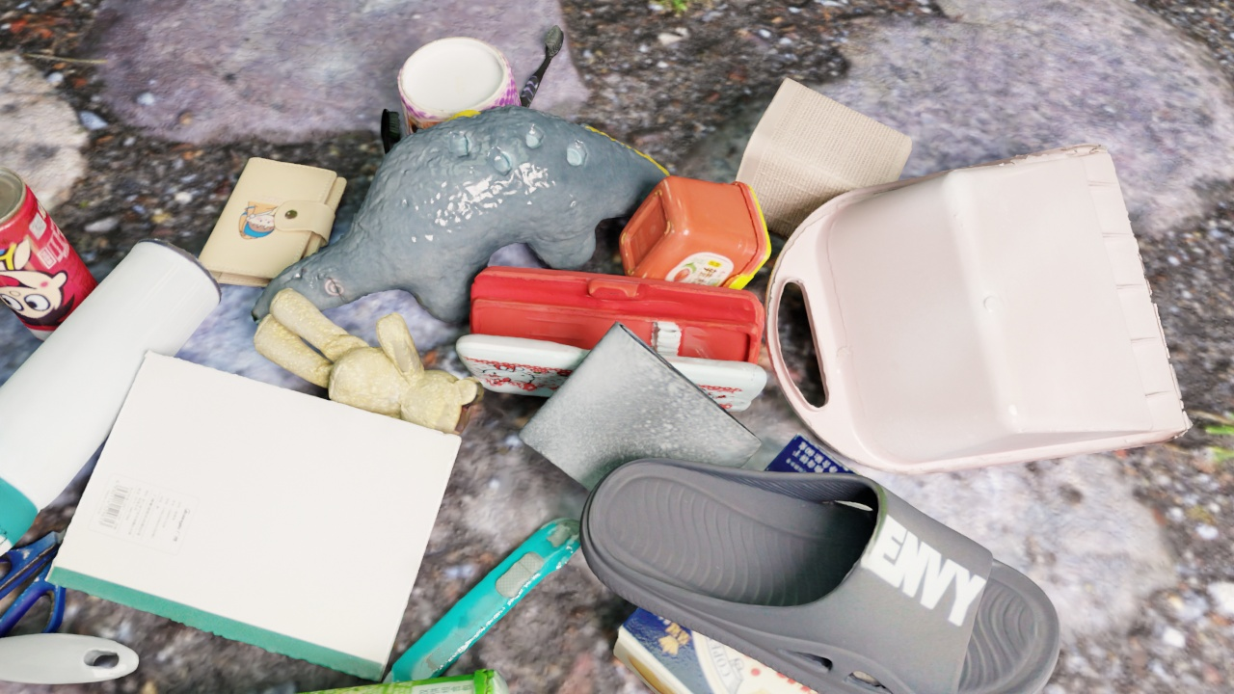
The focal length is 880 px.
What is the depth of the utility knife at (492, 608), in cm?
53.6
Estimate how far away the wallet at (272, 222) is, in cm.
68.2
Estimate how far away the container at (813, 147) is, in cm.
69.5
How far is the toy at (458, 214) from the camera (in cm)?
63.5
